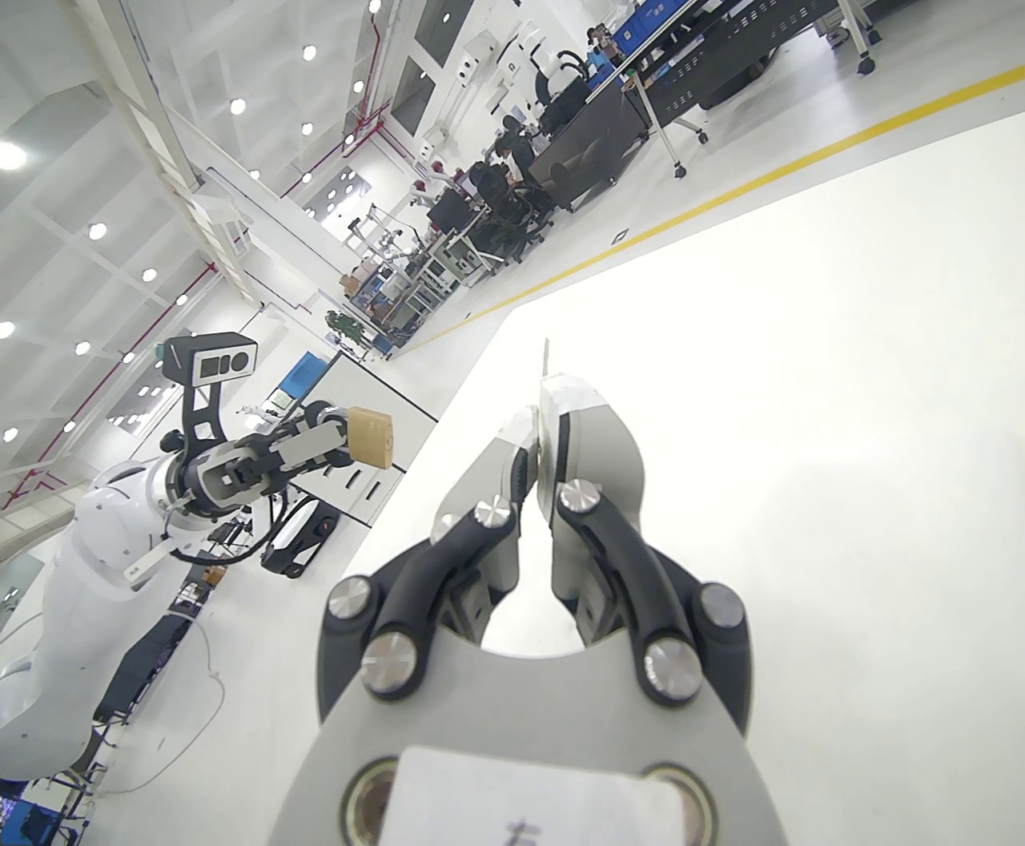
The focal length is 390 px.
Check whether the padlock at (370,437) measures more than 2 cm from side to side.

yes

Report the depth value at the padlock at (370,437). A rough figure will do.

29 cm

